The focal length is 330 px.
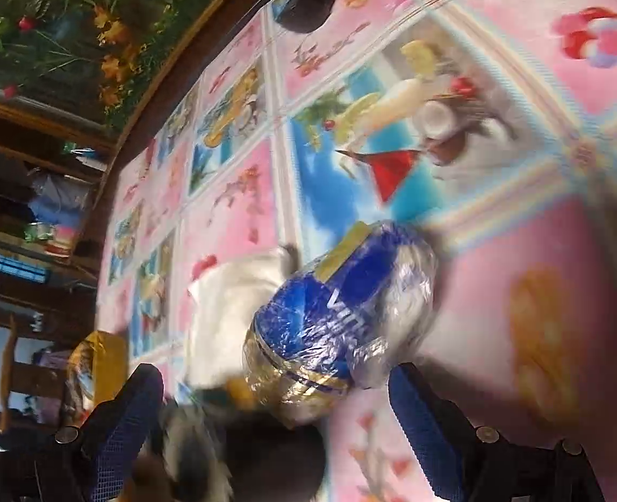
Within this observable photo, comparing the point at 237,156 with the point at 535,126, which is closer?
the point at 535,126

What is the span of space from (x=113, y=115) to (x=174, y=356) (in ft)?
4.534

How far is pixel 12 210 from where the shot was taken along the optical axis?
1.580 meters

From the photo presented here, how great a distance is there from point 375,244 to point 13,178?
2414 millimetres

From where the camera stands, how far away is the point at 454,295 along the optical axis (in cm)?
12.4

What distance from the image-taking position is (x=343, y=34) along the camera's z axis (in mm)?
247

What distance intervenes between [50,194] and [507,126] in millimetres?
1881

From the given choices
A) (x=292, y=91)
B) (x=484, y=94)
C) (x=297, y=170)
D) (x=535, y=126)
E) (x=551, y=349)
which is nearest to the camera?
(x=551, y=349)

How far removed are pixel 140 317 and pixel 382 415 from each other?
33.2 cm

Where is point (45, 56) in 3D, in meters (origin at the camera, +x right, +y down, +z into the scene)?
(-1.011, -0.823, 0.856)

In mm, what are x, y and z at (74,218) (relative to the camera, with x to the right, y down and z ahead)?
(-1254, -206, 1491)

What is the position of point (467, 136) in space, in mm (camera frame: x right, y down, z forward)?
(76, -55, 140)

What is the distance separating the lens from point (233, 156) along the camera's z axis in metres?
0.307

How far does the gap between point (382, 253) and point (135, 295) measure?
15.10 inches

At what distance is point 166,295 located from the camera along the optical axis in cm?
31.9

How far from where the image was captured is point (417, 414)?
8.5 centimetres

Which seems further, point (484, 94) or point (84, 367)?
point (84, 367)

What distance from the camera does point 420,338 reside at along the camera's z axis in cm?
12.5

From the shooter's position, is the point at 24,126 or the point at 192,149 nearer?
the point at 192,149

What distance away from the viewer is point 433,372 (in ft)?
0.389

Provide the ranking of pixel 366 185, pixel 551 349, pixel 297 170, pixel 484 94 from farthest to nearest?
pixel 297 170 > pixel 366 185 > pixel 484 94 > pixel 551 349

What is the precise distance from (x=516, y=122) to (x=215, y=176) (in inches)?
10.83

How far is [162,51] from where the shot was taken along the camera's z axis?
101.4 cm
